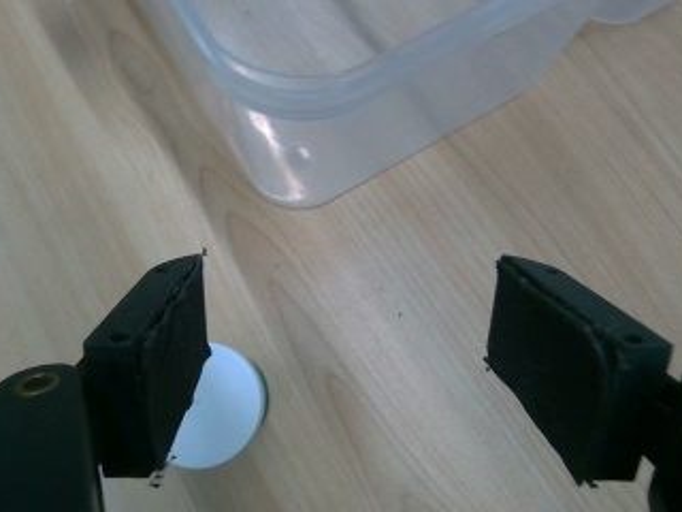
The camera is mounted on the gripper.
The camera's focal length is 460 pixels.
| pixel (401, 165) ↔ pixel (43, 182) distance (inches) | 7 |
| pixel (570, 244) to pixel (442, 286) straight line (inches) | 3 |
| depth of pixel (546, 242) (inches) | 9 |
| 3D dist pixel (546, 242) to pixel (246, 58) (inches) | 7 |
